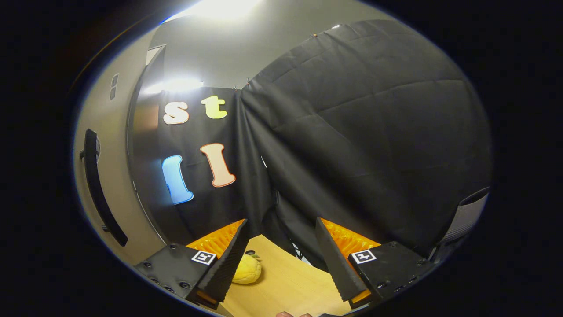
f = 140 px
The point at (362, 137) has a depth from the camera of 52.8 cm.
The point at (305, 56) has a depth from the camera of 62.5 cm.
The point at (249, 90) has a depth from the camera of 109.3 cm.
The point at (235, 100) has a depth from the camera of 114.9 cm.
